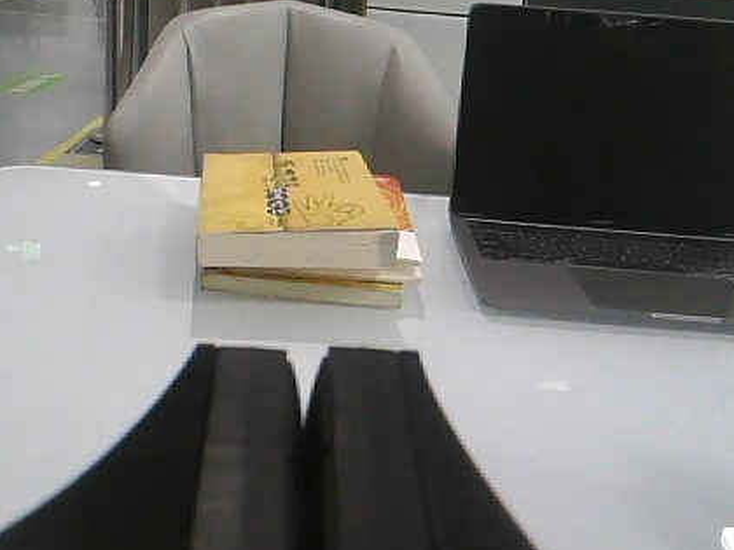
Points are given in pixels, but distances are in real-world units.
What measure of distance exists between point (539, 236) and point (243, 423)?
72.9 cm

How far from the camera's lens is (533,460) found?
489 mm

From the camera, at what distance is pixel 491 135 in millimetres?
827

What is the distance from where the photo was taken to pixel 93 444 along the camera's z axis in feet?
1.509

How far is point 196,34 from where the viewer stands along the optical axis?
1.118 metres

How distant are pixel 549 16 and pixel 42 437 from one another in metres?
0.586

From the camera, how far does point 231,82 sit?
1137mm

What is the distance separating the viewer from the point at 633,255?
0.782m

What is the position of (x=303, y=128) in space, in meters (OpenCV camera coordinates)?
(-0.088, -0.204, 1.176)

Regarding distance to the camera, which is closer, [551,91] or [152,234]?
[152,234]

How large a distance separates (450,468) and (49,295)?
58.3 cm

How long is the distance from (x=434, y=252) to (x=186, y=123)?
1.614 feet

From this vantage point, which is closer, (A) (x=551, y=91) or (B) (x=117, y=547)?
(B) (x=117, y=547)

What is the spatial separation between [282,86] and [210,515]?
1.125m

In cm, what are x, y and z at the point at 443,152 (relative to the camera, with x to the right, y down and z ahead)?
(9.8, -15.8, 110.7)

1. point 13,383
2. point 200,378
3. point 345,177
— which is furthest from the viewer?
point 345,177

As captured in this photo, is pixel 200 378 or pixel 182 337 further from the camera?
pixel 182 337

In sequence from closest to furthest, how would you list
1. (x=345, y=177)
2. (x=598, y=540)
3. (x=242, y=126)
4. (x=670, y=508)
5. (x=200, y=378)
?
(x=200, y=378), (x=598, y=540), (x=670, y=508), (x=345, y=177), (x=242, y=126)

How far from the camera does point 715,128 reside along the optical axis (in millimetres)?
836

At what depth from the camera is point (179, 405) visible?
10.0 cm

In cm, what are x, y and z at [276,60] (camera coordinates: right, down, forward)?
(-12.3, -29.6, 115.7)

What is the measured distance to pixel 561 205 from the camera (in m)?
0.846

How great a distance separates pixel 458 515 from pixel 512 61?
0.772 meters
